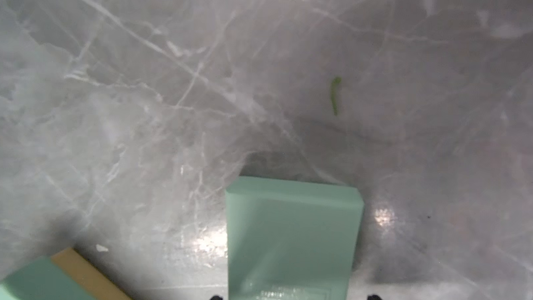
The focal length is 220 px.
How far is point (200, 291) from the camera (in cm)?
11.7
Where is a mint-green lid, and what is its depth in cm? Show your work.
Position in the image: (290, 263)
Opposite edges: (227, 265), (348, 281)
Span in pixels = sqrt((348 - 227)^2 + (281 - 265)^2) = 122 px
Physical span: about 4.8 cm
Distance = focal length * physical span / span in pixels = 220 * 4.8 / 122 = 8.7 cm
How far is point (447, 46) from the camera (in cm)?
7.8
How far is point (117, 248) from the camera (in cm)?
11.4
